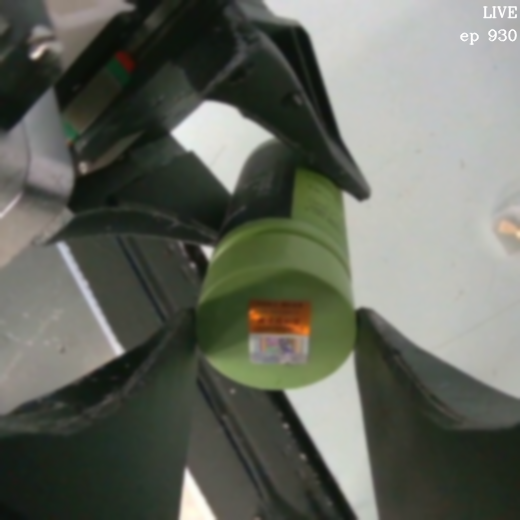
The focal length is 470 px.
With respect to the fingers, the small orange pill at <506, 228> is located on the right.
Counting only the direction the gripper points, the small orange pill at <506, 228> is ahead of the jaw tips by 18 centimeters.
